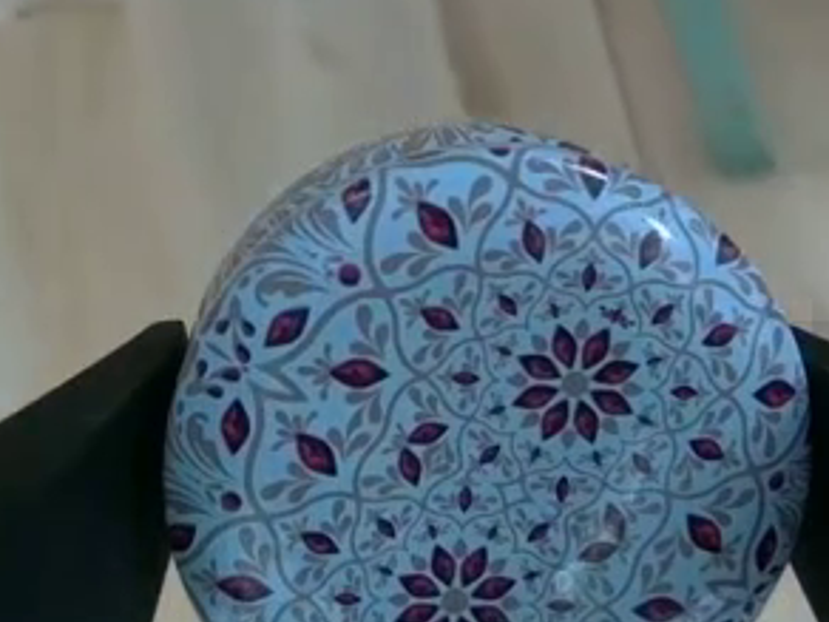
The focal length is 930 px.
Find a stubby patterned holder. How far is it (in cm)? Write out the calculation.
Location: (489, 455)
Opposite edges: (168, 427), (807, 427)
Apparent size = 807 - 168 = 639 px
Real size ≈ 6.0 cm
Distance = focal length × real size / apparent size = 930 × 6.0 / 639 = 8.7 cm
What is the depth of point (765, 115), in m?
0.255
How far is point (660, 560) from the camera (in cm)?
8.6
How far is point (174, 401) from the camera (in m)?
0.085
